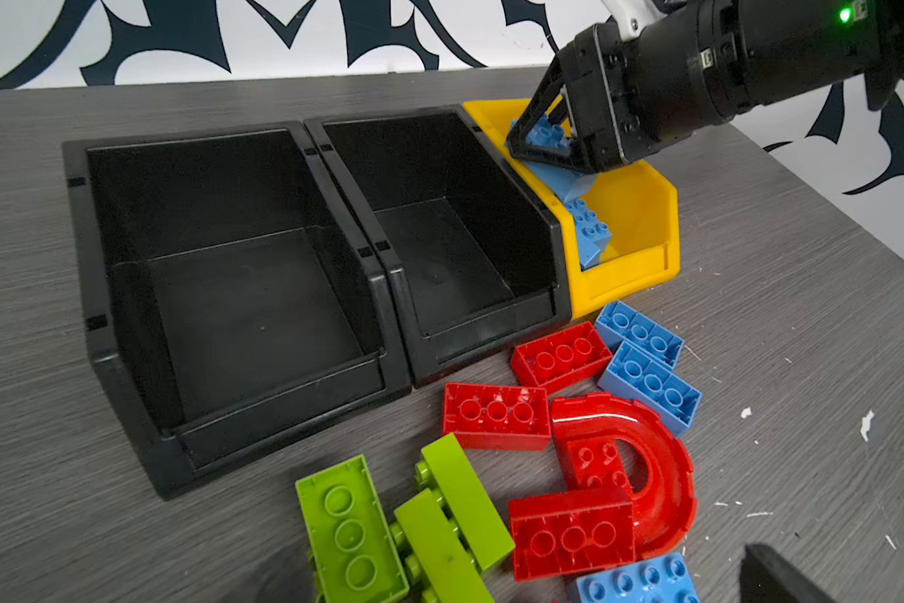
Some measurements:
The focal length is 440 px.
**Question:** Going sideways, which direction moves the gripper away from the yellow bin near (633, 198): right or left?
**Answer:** Left

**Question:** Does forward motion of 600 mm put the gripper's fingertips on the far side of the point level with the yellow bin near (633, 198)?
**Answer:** Yep

